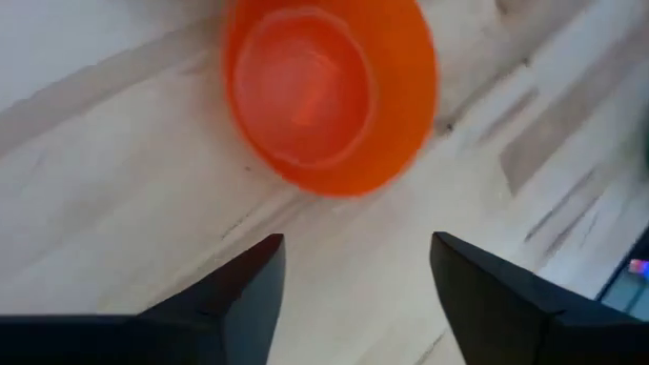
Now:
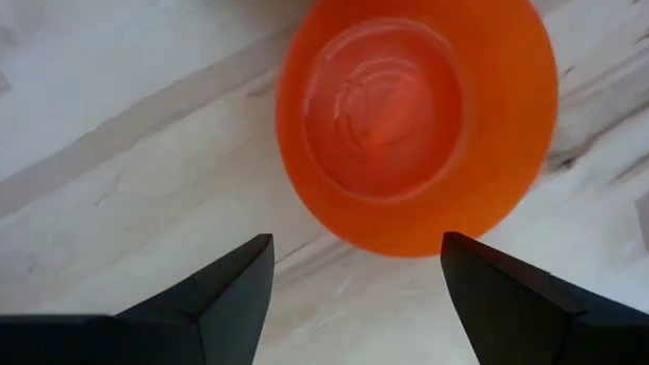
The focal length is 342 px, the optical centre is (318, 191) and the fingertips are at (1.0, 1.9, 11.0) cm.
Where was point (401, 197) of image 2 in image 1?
[331, 161]
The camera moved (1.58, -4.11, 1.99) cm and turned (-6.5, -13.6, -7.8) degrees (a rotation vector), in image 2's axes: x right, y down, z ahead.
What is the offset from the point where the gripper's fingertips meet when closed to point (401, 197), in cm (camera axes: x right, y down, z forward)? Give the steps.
Match in image 1: (331, 161)
Lens distortion: small
Corrected for the turn = (331, 161) rotated by (6.5, 13.6, 7.8) degrees = (422, 127)
Disparity in y = 127 - 197 = -70 px
Pixels from centre = 127 - 191 = -64 px
Depth = (focal length * move down - pixels from centre * move ahead) / disparity = (342 * (-4.11) - (-64) * 1.99) / (-70) = (-1405.62 - (-127.36)) / (-70) = -1278.26 / (-70) = 18.3 cm
Right of the camera = (x - centre x) * depth / focal length = (401 - 318) * 18.3 / 342 = 4.4 cm
Down from the camera = (y - centre y) * depth / focal length = (197 - 191) * 18.3 / 342 = 0.3 cm
From the fingertips = (right, down, depth) - fingertips = (4.4, 0.3, 18.3) - (1.0, 1.9, 11.0) = (3.4, -1.6, 7.3) cm
Would the fingertips close on that exact spot? no
